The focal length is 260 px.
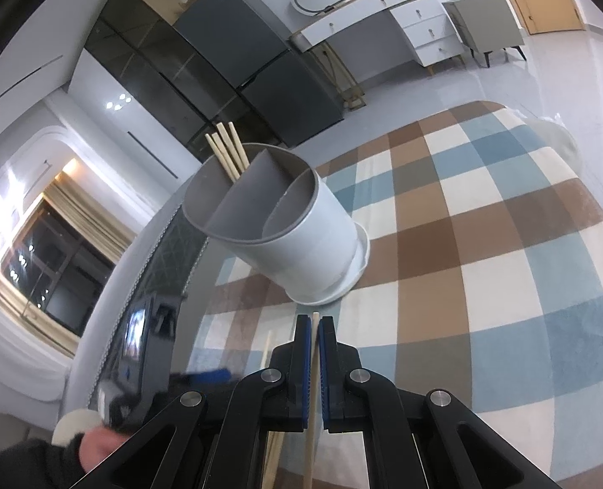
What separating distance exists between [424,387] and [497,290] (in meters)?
0.097

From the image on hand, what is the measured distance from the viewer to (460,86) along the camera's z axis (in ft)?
3.470

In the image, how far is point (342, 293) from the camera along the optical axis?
25.9 cm

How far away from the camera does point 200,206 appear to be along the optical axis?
0.805 feet

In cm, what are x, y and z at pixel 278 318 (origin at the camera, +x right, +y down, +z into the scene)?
(-2.9, 9.2, 31.1)

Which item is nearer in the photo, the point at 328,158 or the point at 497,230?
the point at 497,230

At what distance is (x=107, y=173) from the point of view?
2.191 m

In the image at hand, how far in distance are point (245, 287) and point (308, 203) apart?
0.226m

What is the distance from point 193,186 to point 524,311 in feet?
1.051

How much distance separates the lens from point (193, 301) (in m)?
0.856

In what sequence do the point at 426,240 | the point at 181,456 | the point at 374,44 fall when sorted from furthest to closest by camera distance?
the point at 374,44 > the point at 426,240 > the point at 181,456

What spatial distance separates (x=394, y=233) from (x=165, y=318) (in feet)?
0.795

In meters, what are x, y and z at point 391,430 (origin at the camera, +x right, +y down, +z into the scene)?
(0.023, 0.048, 0.051)

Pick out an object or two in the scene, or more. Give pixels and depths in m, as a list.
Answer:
- checkered tablecloth (498, 259): 0.175 m
- white utensil holder (305, 238): 0.214 m

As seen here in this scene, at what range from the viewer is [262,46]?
131.5 cm

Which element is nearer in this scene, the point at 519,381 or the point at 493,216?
the point at 519,381

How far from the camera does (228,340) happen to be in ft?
1.140

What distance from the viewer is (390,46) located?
157.5 cm
